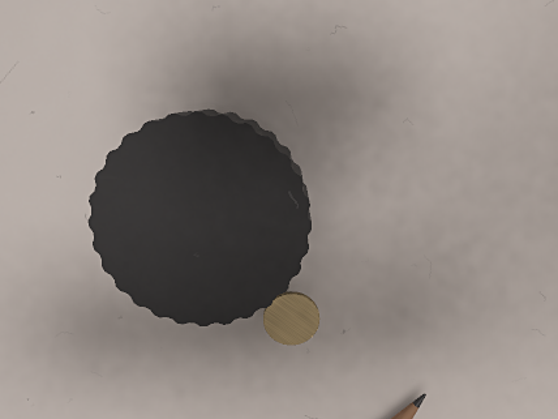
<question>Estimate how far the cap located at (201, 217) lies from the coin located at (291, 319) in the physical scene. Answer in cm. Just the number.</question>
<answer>5.1</answer>
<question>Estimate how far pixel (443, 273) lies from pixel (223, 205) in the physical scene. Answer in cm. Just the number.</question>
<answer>7.8</answer>
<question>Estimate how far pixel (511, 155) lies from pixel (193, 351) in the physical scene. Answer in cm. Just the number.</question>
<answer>12.4</answer>
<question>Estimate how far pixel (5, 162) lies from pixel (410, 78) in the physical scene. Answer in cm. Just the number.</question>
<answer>12.7</answer>
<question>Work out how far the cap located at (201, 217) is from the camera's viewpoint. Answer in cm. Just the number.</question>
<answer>13.0</answer>
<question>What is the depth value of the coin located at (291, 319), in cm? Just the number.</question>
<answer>15.7</answer>
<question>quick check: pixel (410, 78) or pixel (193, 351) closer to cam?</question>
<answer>pixel (410, 78)</answer>
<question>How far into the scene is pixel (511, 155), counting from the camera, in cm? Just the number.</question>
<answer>14.4</answer>
